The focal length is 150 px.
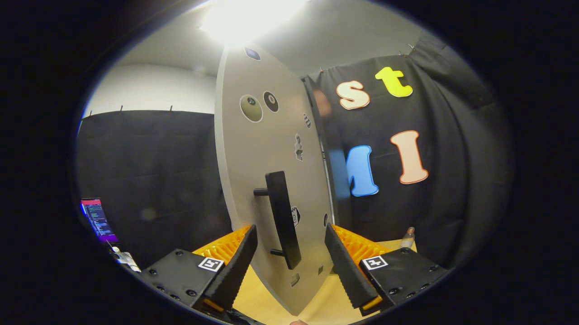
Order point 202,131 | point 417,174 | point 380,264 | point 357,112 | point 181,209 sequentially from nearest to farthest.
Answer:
point 380,264
point 417,174
point 357,112
point 181,209
point 202,131

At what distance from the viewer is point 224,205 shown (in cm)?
113.1

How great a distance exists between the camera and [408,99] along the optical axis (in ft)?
1.538

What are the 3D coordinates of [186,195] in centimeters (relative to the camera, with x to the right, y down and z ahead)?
(-79.8, 23.3, 87.5)

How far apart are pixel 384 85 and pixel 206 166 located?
1.395 m

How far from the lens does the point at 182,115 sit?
0.930 metres

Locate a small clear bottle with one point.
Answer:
[408, 238]

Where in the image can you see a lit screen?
[97,220]

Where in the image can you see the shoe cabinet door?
[266, 149]

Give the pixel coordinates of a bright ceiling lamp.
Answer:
(244, 18)

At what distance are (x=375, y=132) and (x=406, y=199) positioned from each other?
1.300ft

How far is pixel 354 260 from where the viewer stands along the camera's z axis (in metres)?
0.076

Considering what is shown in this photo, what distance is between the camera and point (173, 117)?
0.847 m

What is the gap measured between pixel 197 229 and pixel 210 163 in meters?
0.636

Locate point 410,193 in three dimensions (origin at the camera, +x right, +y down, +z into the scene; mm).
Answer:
(541, 133, 521)

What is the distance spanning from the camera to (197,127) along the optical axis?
1.069m

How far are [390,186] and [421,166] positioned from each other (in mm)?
190

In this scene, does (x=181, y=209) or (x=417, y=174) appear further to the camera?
(x=181, y=209)

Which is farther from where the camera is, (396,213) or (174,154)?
(174,154)

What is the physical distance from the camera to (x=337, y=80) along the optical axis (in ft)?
2.160

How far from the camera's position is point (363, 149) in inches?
24.99
